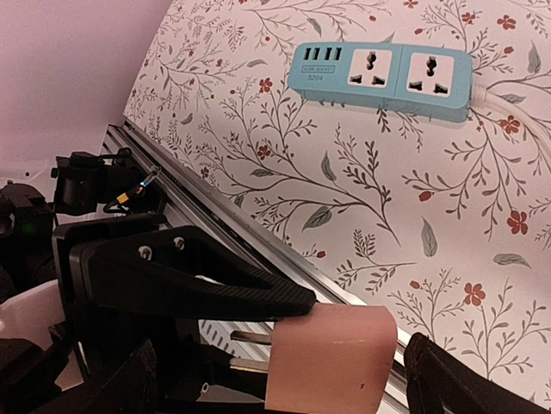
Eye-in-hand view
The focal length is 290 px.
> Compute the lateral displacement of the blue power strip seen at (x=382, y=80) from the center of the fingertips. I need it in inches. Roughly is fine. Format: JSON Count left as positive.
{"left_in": -3}
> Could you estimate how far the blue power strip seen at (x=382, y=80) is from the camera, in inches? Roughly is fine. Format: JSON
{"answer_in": 8}
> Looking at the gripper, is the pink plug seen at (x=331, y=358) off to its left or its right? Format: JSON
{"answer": "right"}
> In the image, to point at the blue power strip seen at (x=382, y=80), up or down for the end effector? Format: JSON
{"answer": "up"}
